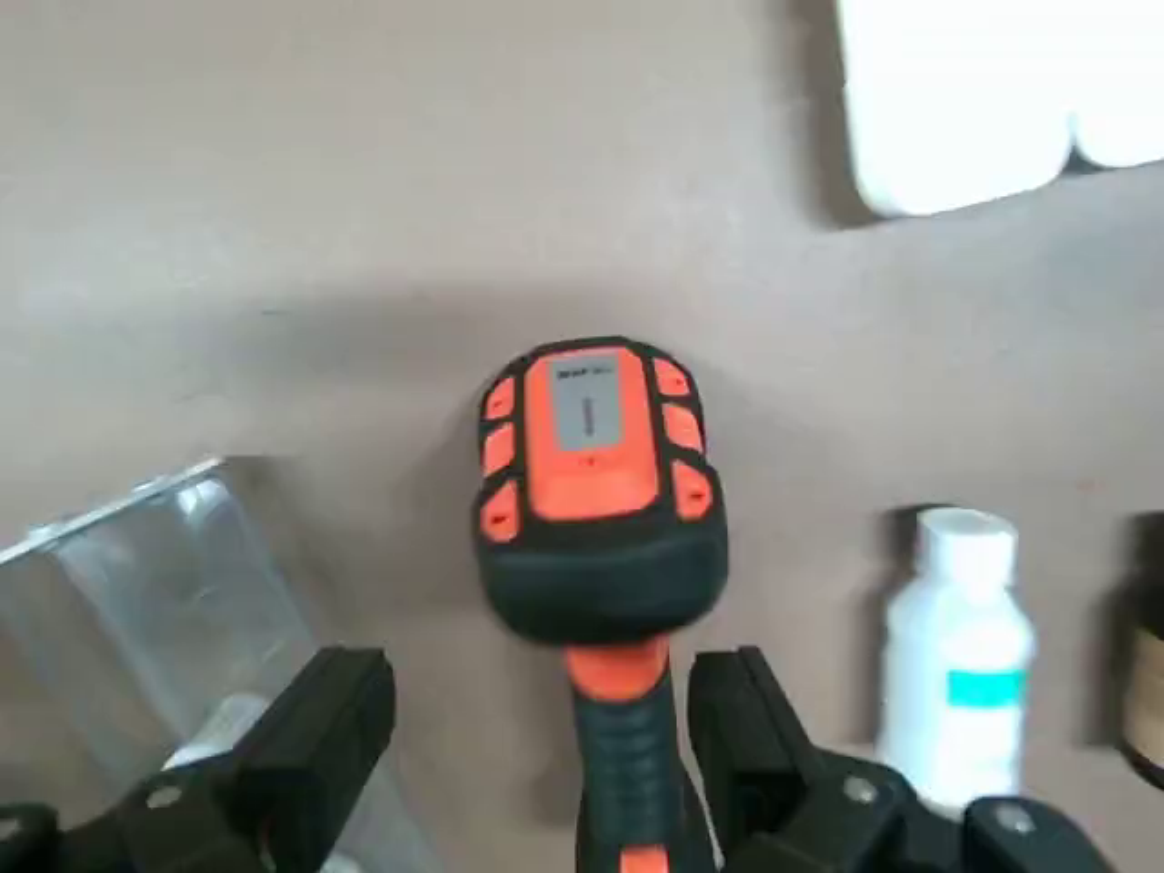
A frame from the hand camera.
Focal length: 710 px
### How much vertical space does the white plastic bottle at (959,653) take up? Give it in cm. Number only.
4.4

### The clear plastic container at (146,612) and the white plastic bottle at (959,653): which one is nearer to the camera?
white plastic bottle

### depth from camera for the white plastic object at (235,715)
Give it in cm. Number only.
27.1

